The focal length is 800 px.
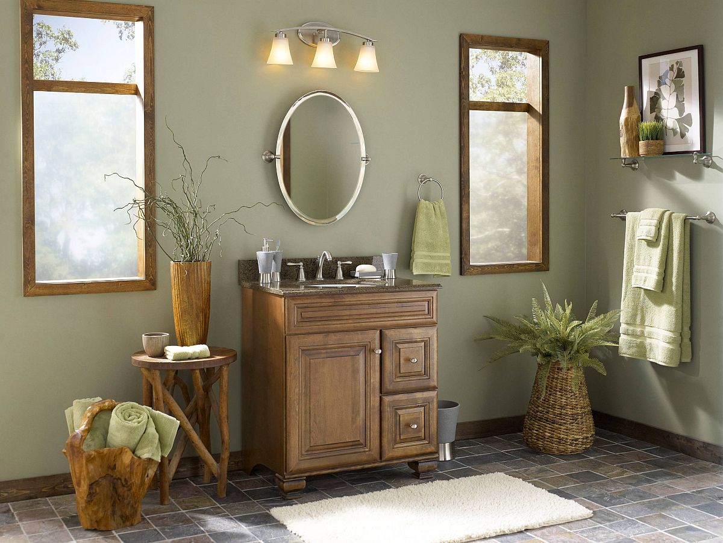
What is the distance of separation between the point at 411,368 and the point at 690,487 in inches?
50.0

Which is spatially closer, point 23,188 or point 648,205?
point 23,188

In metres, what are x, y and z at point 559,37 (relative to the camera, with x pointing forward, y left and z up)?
(4.27, -1.06, 1.25)

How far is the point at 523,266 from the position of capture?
423cm

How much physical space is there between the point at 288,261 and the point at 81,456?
1.28m

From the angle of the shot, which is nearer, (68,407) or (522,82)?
(68,407)

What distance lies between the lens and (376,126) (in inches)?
152

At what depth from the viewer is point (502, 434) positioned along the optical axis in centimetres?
426

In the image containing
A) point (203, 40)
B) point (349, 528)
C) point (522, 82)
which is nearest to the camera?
point (349, 528)

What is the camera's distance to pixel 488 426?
13.9 feet

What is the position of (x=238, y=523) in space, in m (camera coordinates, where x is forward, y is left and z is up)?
(2.97, 0.46, -0.94)

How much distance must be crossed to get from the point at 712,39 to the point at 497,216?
131cm

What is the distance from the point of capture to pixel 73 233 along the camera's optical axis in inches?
133

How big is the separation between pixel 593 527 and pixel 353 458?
986mm

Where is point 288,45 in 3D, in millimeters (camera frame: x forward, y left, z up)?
(3619, 330, 1026)

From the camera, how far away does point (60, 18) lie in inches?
130

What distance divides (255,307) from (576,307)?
193cm

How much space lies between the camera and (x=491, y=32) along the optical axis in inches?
161

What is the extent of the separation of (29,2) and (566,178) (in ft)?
9.06

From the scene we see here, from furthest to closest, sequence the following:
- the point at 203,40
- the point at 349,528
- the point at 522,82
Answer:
the point at 522,82, the point at 203,40, the point at 349,528

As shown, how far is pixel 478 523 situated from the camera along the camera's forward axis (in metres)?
2.94

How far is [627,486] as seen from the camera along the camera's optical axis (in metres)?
3.38

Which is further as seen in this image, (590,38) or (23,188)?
(590,38)
